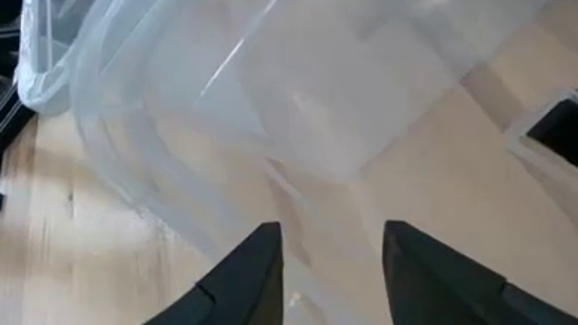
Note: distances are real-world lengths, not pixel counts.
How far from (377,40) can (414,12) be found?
0.080 feet

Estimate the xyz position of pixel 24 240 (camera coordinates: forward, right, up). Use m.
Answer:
(0.503, -0.278, -0.082)

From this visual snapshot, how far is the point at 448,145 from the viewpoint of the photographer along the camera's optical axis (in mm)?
217

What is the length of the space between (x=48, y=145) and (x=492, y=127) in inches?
19.84

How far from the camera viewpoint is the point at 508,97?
20.6 centimetres

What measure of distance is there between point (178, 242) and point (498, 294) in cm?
27.8

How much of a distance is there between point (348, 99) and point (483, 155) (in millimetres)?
85

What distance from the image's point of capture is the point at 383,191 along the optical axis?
0.231 meters

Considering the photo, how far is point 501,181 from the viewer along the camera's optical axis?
19.5cm

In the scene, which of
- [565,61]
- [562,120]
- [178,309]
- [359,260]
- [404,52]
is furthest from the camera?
[404,52]

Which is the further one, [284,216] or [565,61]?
[284,216]

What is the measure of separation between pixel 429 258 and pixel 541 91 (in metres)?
0.146

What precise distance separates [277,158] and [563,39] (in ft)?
0.514

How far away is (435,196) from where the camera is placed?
0.212m

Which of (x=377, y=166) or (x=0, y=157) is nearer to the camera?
(x=377, y=166)

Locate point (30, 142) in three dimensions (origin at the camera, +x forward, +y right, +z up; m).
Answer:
(0.603, -0.325, 0.025)

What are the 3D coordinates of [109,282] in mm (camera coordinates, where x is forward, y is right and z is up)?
(364, -136, -91)

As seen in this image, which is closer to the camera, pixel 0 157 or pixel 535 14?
pixel 535 14

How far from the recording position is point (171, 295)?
0.309 meters

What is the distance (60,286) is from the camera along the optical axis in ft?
1.358

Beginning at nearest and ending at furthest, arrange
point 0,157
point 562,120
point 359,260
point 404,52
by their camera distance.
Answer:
point 562,120
point 359,260
point 404,52
point 0,157

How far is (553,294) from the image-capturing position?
0.169 m

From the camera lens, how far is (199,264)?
0.302 meters
